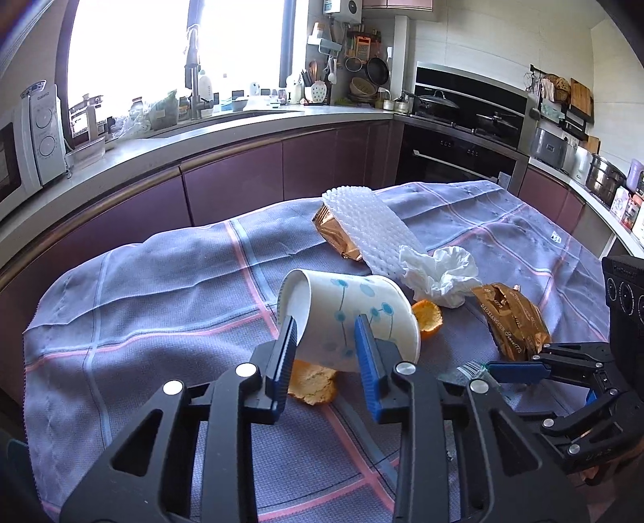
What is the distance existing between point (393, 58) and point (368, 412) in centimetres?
216.9

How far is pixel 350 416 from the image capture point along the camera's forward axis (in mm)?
128

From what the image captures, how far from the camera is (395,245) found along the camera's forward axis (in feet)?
0.736

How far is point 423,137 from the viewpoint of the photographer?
1.303 meters

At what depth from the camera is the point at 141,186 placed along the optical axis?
373 millimetres

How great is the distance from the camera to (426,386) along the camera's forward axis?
0.066m

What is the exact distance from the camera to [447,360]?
0.165 m

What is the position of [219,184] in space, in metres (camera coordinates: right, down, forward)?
(-0.259, -0.184, 0.547)

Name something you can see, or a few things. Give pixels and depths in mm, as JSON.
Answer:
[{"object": "blue checked tablecloth", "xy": [161, 306], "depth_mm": 180}, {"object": "white paper cup", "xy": [346, 310], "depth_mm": 118}]

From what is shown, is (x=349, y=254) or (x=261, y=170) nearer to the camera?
(x=349, y=254)

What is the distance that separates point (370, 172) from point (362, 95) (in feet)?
2.736

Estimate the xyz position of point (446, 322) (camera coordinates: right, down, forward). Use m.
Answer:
(0.108, 0.055, 0.195)

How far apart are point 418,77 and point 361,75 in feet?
1.479

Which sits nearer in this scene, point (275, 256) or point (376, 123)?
point (275, 256)

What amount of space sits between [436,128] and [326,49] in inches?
35.47

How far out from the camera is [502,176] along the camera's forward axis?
46.29 inches

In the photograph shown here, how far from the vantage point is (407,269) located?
0.652 ft

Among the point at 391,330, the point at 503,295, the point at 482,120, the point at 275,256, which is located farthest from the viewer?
the point at 482,120
